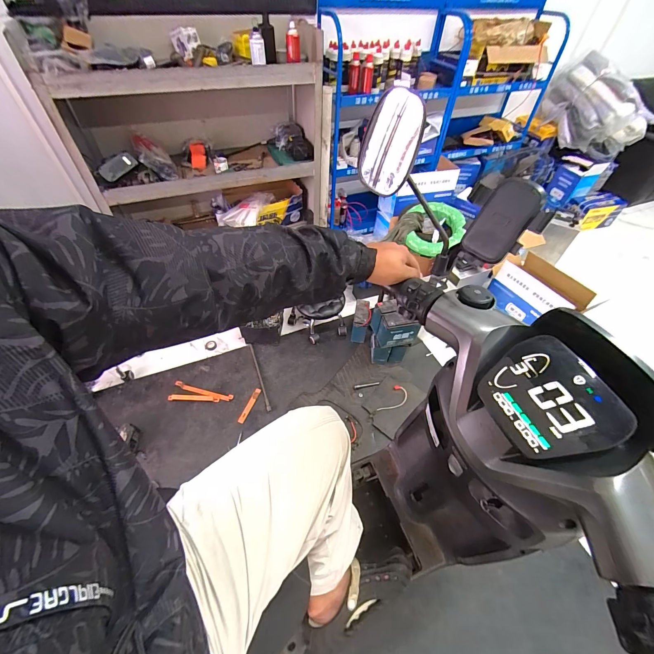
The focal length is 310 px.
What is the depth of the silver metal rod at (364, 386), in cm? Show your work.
Edges: (352, 388), (380, 382)
True span across the view ≈ 13.9 cm
Apparent span = √((380 − 352)² + (388 − 382)²) = 29 px
Distance from the camera = focal length × true span ÷ apparent span = 310 × 13.9 ÷ 29 = 148.6 cm
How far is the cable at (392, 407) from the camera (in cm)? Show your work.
Edges: (397, 384), (373, 415)
True span across the view ≈ 18.4 cm
Apparent span = √((397 − 373)² + (415 − 384)²) = 39 px
Distance from the camera = focal length × true span ÷ apparent span = 310 × 18.4 ÷ 39 = 146.3 cm
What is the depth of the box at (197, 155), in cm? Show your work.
Edges: (197, 142), (199, 171)
True span across the view ≈ 14.5 cm
Apparent span = √((199 − 197)² + (171 − 142)²) = 29 px
Distance from the camera = focal length × true span ÷ apparent span = 310 × 14.5 ÷ 29 = 155.0 cm
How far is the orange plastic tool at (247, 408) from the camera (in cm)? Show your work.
Edges: (259, 388), (239, 423)
True span across the view ≈ 19.1 cm
Apparent span = √((259 − 239)² + (423 − 388)²) = 40 px
Distance from the camera = focal length × true span ÷ apparent span = 310 × 19.1 ÷ 40 = 148.0 cm
